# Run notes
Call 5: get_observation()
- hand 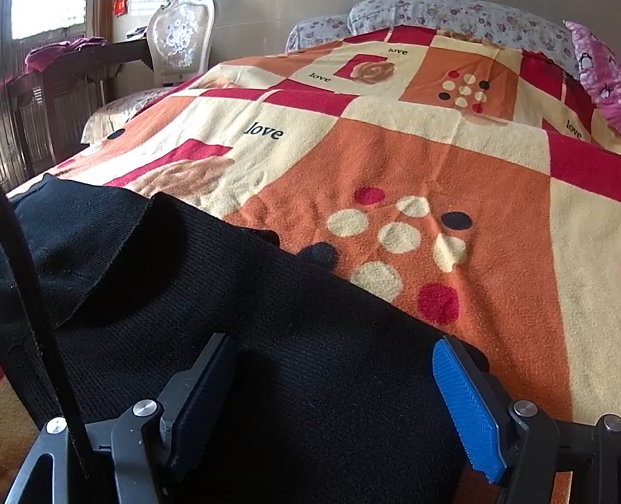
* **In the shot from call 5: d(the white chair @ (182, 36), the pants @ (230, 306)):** 69.3 inches
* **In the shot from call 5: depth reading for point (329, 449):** 3.6 inches
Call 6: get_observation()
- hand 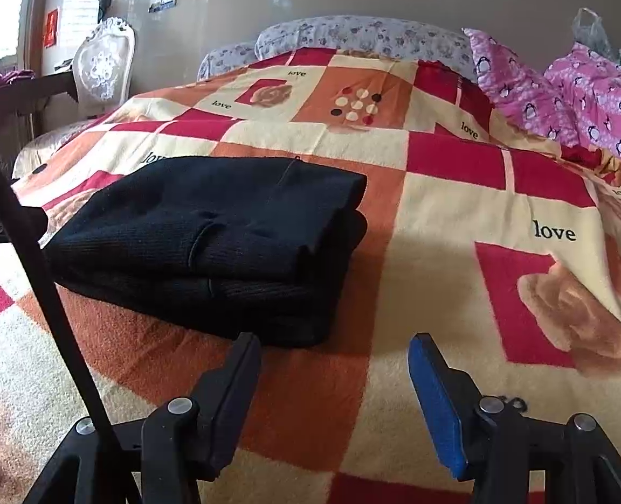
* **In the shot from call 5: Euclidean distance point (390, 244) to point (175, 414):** 7.1 inches
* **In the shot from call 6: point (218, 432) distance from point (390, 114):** 32.8 inches
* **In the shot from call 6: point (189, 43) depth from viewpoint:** 53.3 inches
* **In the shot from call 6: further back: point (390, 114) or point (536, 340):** point (390, 114)
